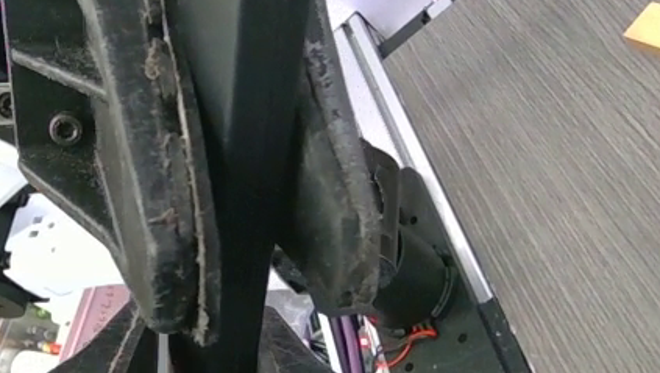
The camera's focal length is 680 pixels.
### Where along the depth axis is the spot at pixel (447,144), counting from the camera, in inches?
20.7 inches

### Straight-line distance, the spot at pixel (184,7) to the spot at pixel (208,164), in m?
0.020 meters

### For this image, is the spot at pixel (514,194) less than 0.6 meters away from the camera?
yes

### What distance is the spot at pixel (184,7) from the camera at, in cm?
8.6 centimeters

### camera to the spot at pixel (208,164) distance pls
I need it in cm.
8.5 centimeters

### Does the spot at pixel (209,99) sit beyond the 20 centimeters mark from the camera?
no

